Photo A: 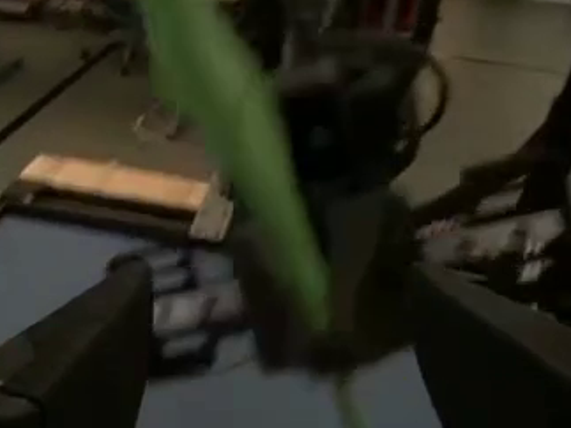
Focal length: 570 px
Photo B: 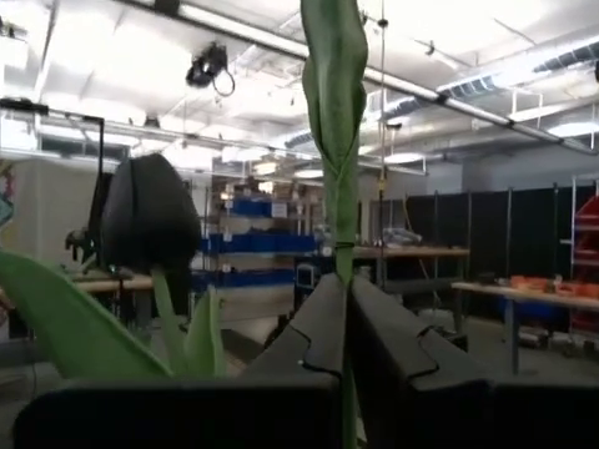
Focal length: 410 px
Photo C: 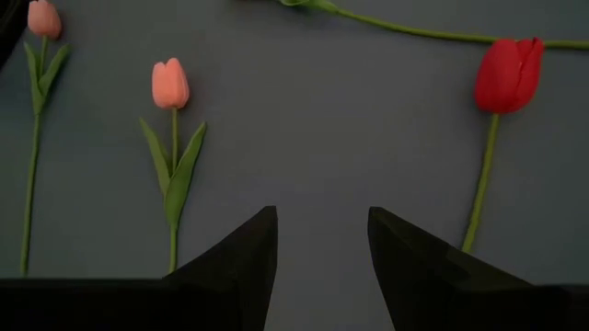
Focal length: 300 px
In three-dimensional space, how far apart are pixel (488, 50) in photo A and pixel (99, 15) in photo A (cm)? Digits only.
321.3
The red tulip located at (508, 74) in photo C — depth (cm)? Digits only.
17.6
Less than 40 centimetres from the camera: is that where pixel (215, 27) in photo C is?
yes
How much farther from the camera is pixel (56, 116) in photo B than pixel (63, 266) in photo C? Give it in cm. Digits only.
397.0
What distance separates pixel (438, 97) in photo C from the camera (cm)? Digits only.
22.0
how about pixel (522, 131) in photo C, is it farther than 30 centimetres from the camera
no
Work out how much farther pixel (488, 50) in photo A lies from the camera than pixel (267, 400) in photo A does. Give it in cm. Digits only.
426.7
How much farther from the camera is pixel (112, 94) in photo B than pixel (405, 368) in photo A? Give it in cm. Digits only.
388.7
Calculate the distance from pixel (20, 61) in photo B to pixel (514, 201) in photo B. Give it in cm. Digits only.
535.3
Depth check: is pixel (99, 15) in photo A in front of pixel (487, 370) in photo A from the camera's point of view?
no
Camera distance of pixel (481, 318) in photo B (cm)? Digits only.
495.3
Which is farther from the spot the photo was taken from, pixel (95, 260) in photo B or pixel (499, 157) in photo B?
pixel (499, 157) in photo B
